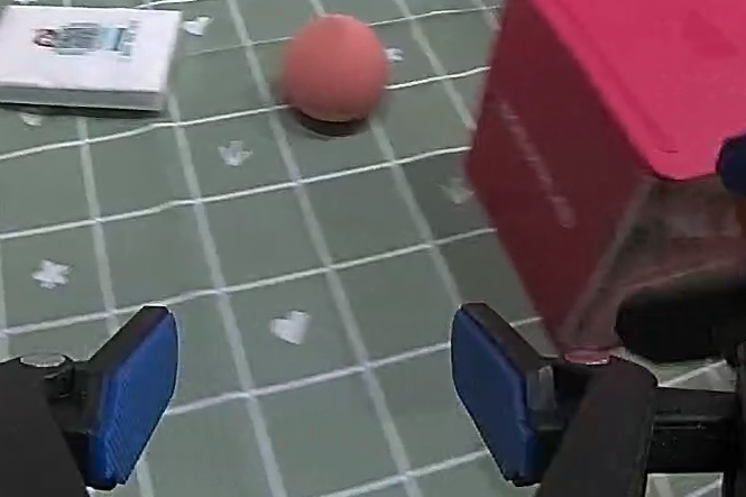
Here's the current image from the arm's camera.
Query: If this photo were printed on thin paper and held up to a light, would the pink ball look to the right or left of the white packet at column 80, row 72 when seen from the back?
Result: left
Query: In 'from the camera, the pink ball is on the ___ of the white packet at column 80, row 72', which option is correct, left or right?
Result: right
Query: Should a planner that only sees the left half of the picture be able to grasp the red-lidded box at column 653, row 75?
Result: no
